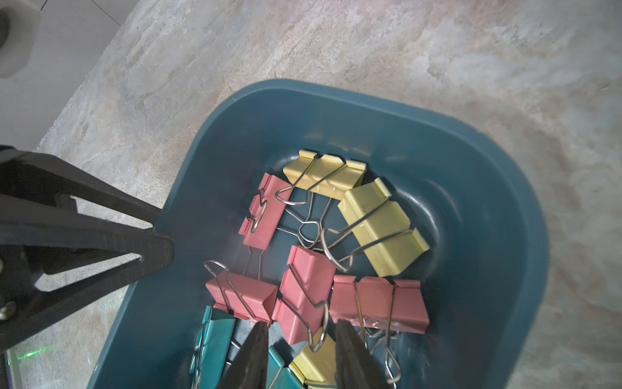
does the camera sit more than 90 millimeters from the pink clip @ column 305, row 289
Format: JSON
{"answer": true}
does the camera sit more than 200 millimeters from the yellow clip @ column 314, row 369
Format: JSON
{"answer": false}
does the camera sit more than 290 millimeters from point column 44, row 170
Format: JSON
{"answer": false}
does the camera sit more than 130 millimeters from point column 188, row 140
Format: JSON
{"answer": true}
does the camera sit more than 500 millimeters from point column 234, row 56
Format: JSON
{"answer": false}
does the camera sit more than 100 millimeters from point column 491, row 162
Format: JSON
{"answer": false}
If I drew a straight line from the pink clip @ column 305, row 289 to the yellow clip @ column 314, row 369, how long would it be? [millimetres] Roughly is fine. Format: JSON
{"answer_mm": 42}
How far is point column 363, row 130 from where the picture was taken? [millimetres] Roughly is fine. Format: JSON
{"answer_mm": 110}
